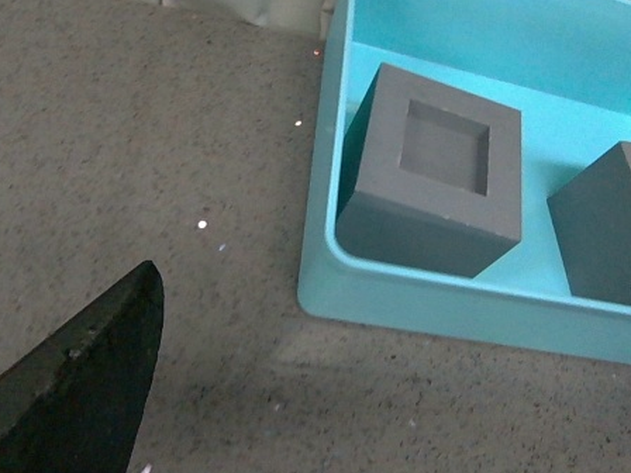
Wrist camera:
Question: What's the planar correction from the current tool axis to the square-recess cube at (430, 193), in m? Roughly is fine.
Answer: In the tool frame, pointing the fingers straight at the square-recess cube at (430, 193) calls for a shift of 0.04 metres to the right and 0.08 metres down.

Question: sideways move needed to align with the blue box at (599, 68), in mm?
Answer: The side-to-side move that centers the gripper on the blue box at (599, 68) is 200 millimetres to the right.

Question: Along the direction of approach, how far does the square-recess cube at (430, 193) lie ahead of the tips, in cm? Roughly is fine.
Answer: The approach-axis offset between the TCP and the square-recess cube at (430, 193) is 16 centimetres.

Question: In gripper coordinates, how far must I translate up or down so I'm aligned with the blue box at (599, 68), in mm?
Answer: For the arm to point straight at the blue box at (599, 68), its up/down shift in the gripper's frame is 83 millimetres down.

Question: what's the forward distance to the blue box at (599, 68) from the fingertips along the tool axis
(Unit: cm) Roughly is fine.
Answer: Measured along the approach axis, the fingertips are short of the blue box at (599, 68) by 35 centimetres.

